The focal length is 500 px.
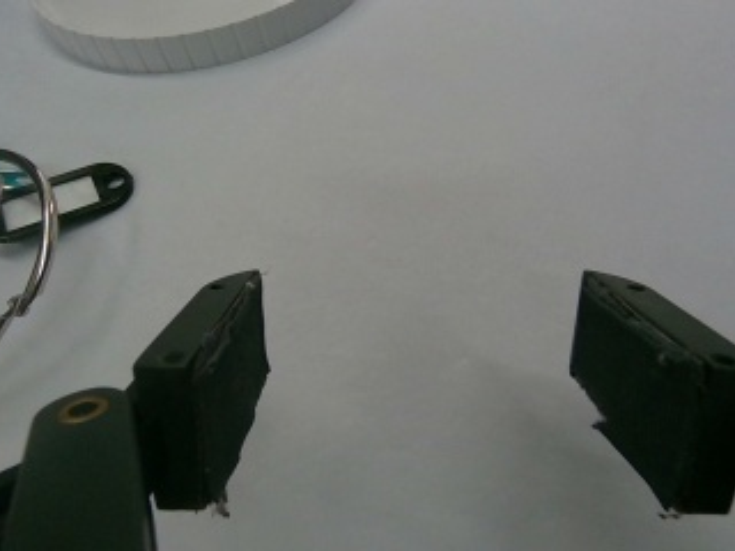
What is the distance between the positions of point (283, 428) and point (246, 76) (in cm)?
14.4

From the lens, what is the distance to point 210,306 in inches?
3.15

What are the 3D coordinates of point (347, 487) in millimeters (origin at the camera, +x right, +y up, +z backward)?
(-4, -49, -115)

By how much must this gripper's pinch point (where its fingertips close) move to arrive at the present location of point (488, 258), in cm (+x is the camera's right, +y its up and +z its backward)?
(2.4, 1.1, -3.3)

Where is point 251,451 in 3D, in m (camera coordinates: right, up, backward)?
(-0.028, -0.043, -0.122)

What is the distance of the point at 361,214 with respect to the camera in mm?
158

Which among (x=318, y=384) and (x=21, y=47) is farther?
(x=21, y=47)

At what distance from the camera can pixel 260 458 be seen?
0.121m

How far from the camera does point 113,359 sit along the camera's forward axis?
0.457ft

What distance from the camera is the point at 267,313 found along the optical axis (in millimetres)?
142

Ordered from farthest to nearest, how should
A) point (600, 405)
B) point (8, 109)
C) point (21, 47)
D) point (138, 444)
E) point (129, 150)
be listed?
point (21, 47) > point (8, 109) > point (129, 150) > point (600, 405) > point (138, 444)

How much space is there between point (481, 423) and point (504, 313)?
0.031 m

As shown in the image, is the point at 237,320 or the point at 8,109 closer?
the point at 237,320

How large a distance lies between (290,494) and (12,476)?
0.221 feet

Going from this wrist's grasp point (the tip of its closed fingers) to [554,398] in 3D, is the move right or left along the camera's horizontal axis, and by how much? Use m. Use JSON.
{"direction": "right", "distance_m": 0.035}

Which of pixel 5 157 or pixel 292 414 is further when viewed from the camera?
pixel 5 157

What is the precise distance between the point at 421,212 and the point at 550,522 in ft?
0.299

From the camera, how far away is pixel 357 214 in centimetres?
15.8

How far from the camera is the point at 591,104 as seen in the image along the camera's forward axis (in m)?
0.174

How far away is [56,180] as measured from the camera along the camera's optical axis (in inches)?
6.76

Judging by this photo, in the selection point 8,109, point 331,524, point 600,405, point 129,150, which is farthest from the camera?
point 8,109

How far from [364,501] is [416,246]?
7.2 cm

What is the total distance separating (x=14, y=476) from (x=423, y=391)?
0.087 meters

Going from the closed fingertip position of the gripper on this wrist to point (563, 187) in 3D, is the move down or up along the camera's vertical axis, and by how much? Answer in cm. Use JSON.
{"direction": "up", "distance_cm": 3.4}

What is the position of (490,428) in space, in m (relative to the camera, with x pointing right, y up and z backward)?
(0.030, -0.037, -0.120)

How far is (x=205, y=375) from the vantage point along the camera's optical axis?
0.223ft

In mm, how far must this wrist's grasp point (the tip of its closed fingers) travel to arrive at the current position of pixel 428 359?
24
